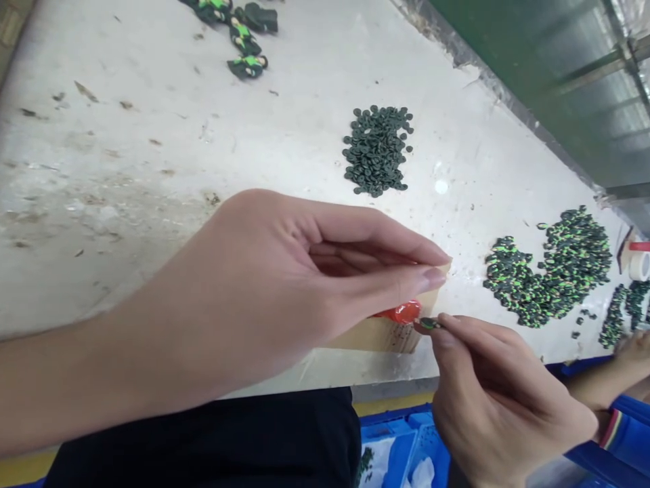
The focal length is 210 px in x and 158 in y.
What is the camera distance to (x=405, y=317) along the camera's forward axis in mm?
154

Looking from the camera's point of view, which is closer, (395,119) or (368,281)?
(368,281)

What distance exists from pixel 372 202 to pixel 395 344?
0.560 ft

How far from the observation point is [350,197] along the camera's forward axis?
0.169m

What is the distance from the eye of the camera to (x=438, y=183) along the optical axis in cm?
21.0

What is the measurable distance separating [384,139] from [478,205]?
15.9 cm

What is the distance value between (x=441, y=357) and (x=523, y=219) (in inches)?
11.18

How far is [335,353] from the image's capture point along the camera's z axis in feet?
0.558

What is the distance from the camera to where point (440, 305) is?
22.0 centimetres

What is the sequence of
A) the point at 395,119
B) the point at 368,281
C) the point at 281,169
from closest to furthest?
the point at 368,281 → the point at 281,169 → the point at 395,119

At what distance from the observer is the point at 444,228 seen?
218 mm

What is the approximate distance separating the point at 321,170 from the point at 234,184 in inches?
2.47

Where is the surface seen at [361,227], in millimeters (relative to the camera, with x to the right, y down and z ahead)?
(13, -7, 74)

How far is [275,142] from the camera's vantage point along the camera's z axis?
0.138m

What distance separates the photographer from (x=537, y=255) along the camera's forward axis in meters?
0.314

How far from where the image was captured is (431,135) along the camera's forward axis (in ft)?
0.658

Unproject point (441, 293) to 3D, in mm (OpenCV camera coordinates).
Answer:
(122, 69, 219)

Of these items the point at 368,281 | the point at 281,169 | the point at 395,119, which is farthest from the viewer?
the point at 395,119

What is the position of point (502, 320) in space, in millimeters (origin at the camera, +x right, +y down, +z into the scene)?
(237, 136, 278)

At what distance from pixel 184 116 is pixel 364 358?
0.257 m

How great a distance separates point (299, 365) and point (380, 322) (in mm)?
79
